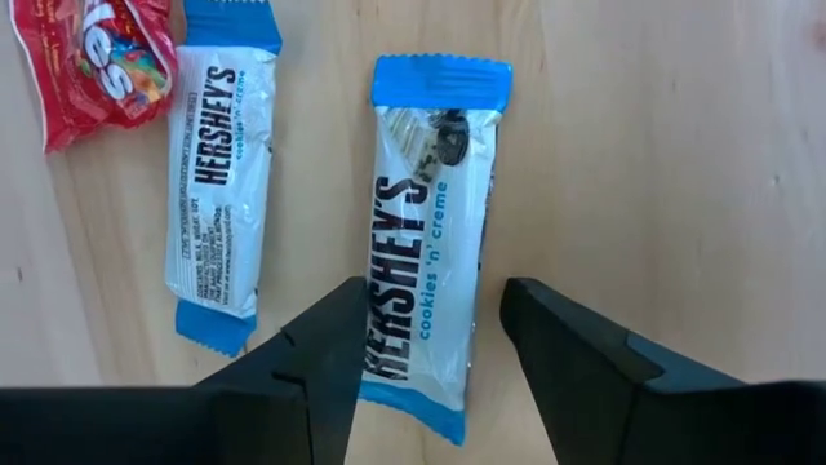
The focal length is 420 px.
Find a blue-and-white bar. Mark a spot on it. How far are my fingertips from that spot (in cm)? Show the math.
Where the fingertips would meet: pixel (452, 301), depth ≈ 10.9 cm
Blue-and-white bar: pixel (430, 226), depth ≈ 9.7 cm
Ahead = object depth - fingertip depth = 9.7 - 10.9 = -1.2 cm
Right of the fingertips ≈ -0.6 cm
Down from the fingertips ≈ -1.9 cm
Total distance = √(ahead² + right² + down²) = √((-1.2)² + (-0.6)² + (-1.9)²) = 2.3 cm
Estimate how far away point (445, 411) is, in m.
0.104
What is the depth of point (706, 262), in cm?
9.1
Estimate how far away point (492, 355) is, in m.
0.106
